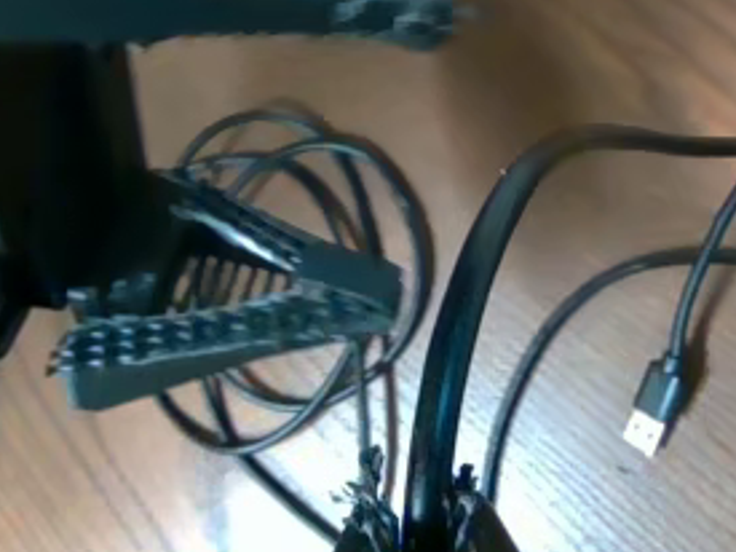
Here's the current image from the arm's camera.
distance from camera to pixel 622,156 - 0.309 m
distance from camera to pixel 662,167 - 0.303 m
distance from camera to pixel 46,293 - 0.203 m
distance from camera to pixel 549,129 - 0.322 m
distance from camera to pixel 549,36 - 0.326 m
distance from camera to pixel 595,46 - 0.318 m
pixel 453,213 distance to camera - 0.335 m
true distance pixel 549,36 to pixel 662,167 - 0.067 m
